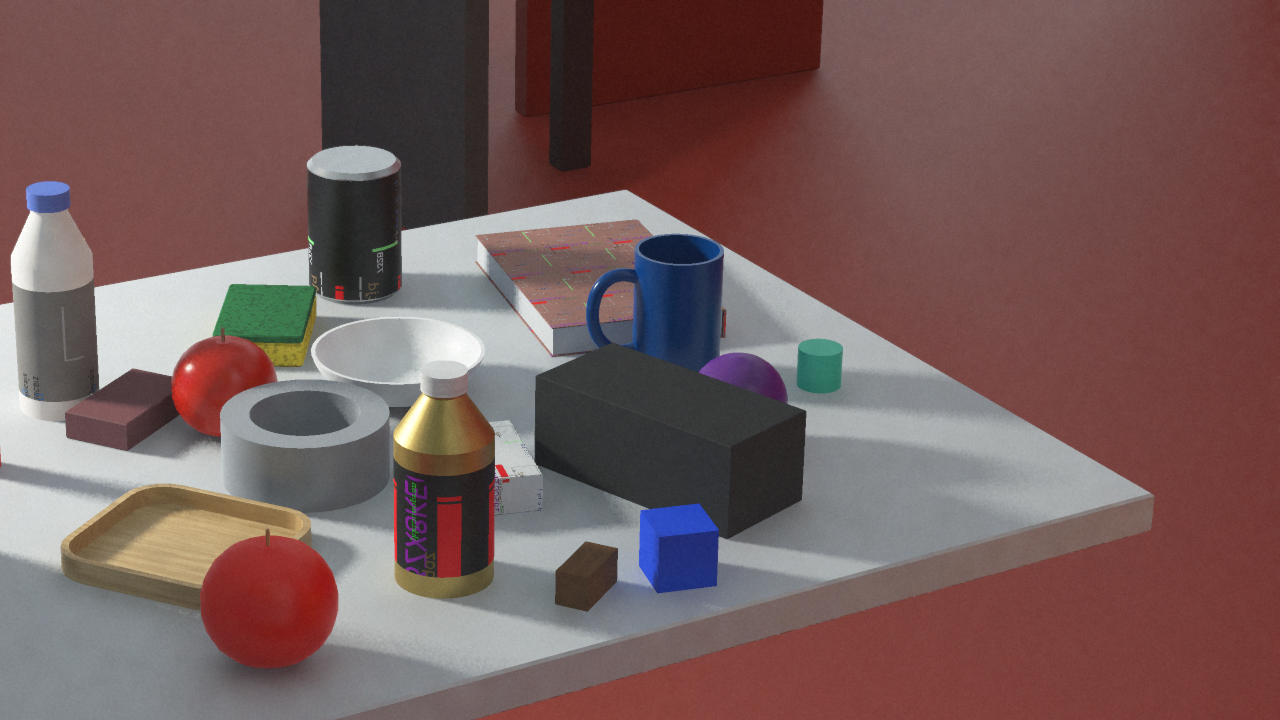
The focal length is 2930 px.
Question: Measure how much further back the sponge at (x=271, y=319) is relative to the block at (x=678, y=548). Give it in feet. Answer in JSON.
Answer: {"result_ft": 1.1}

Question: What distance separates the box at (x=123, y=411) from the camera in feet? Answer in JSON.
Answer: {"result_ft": 6.8}

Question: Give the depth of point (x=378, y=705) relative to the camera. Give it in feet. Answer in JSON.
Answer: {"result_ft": 5.7}

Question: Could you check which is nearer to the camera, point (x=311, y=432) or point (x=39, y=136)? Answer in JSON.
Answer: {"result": "point (x=311, y=432)"}

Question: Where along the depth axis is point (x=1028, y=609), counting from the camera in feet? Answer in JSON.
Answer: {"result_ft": 11.8}

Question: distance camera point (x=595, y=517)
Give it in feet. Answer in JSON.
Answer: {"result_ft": 6.5}

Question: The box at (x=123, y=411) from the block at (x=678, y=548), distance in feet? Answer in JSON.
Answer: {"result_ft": 1.5}

